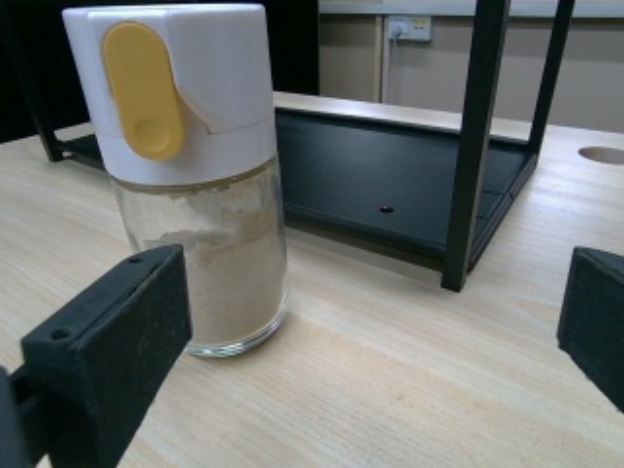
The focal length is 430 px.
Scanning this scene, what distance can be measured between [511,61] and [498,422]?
56.66 inches

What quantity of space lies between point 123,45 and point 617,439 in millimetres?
228

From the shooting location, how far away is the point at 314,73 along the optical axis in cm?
170.1

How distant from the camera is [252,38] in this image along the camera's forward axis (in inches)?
5.97

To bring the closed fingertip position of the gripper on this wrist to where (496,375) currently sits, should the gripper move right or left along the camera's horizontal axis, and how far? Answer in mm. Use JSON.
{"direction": "right", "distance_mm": 71}

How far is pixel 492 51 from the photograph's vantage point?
17.4 centimetres

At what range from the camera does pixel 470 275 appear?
10.22 inches

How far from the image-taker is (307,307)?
240mm

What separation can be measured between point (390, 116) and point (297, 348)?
45.4cm

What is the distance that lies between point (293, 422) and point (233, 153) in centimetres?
11.1

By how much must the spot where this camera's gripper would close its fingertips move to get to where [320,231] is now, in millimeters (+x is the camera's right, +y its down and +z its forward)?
(-8, -9, 204)

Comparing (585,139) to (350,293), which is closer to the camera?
(350,293)

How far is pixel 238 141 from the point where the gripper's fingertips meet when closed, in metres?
0.076

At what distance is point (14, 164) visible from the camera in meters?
0.470

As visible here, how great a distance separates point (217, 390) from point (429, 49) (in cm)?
157.0

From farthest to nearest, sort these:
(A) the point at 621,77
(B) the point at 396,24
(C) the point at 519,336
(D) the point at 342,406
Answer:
1. (B) the point at 396,24
2. (A) the point at 621,77
3. (C) the point at 519,336
4. (D) the point at 342,406

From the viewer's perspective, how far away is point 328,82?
1.846 m

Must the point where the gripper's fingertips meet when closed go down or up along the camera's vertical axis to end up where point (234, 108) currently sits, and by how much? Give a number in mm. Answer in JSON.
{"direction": "up", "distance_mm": 52}

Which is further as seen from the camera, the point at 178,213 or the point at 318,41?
the point at 318,41

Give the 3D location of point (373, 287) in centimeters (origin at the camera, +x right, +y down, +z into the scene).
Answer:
(3.7, 3.2, 25.5)

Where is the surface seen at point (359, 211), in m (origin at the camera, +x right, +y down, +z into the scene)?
(0.035, -0.016, 0.311)

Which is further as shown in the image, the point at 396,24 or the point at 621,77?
the point at 396,24

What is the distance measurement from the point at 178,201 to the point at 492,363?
0.523 feet

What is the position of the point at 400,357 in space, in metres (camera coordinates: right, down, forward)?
(0.043, 0.060, 0.204)

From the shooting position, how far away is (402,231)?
0.924 ft

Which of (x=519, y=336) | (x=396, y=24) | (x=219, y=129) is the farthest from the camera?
(x=396, y=24)

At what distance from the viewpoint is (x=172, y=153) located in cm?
14.4
